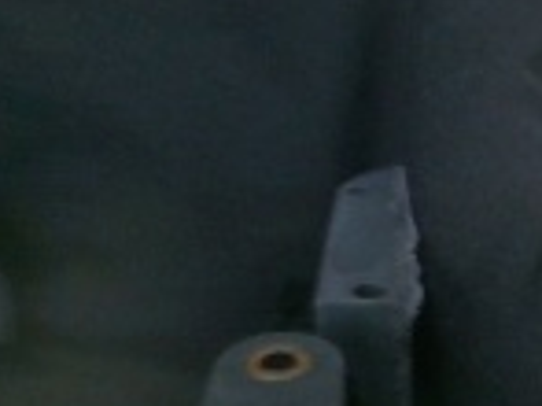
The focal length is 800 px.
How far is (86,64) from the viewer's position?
6.26 inches

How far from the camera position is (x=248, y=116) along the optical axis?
0.472 ft

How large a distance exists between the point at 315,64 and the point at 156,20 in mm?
36

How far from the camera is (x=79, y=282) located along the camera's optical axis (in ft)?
0.42

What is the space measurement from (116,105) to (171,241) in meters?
0.03

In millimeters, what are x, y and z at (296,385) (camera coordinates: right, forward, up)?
(2, 69, -15)

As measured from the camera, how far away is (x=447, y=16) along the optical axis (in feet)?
0.40

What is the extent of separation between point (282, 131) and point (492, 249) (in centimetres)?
5.9

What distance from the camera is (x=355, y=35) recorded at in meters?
0.14

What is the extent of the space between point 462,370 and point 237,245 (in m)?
0.06

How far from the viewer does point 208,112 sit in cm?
14.6

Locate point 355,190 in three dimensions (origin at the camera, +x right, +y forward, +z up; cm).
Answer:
(1.2, 10.8, 0.2)

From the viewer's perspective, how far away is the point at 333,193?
0.13 metres

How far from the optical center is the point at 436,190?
0.325 feet

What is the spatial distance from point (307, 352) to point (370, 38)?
0.08 m

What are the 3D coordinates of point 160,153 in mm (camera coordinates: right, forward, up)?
(-18, 143, 9)

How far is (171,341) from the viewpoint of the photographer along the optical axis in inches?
4.65

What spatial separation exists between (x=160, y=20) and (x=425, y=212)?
85 mm
